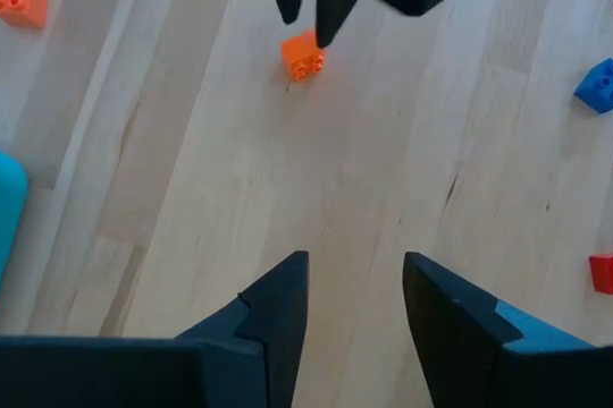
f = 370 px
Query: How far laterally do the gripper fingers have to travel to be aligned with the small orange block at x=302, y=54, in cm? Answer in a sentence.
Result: In the left-right direction, the small orange block at x=302, y=54 is displaced from the claw by 3 cm left.
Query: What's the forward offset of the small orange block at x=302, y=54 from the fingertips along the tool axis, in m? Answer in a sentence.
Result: The fingertips would come level with the small orange block at x=302, y=54 after a forward move of 0.24 m.
